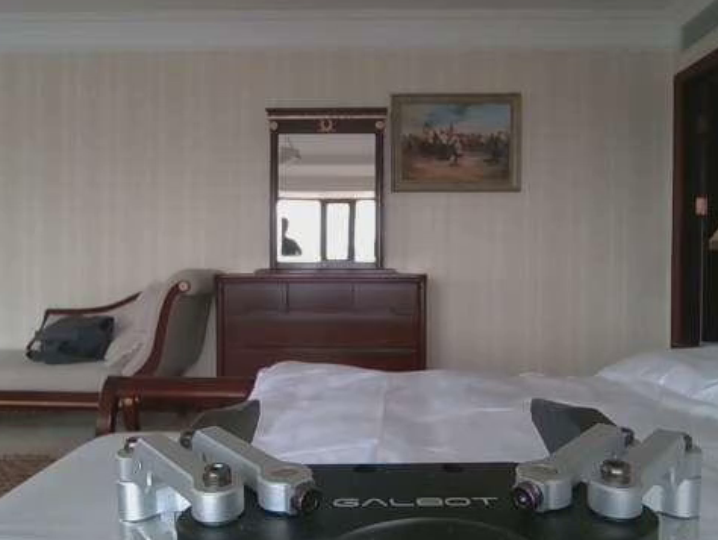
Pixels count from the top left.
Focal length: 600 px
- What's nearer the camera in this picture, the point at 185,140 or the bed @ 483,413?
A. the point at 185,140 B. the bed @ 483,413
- B
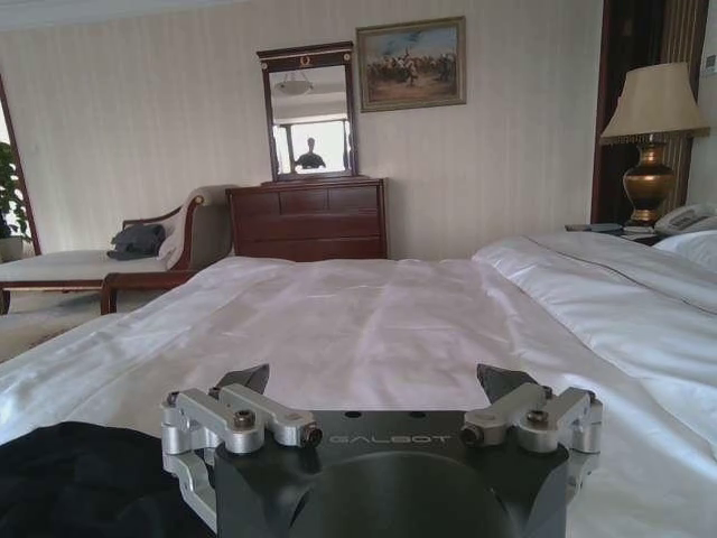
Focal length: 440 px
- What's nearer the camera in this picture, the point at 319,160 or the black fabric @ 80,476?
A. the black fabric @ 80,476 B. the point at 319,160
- A
